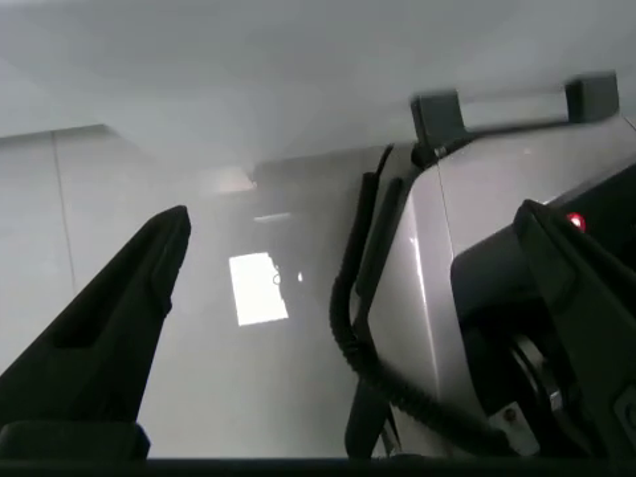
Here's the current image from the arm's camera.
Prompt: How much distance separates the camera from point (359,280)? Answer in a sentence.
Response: The picture puts point (359,280) at a depth of 40.3 centimetres.

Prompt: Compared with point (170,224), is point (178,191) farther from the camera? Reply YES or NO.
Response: YES.

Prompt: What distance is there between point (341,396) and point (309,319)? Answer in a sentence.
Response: Going straight from point (341,396) to point (309,319) covers 12.4 centimetres.

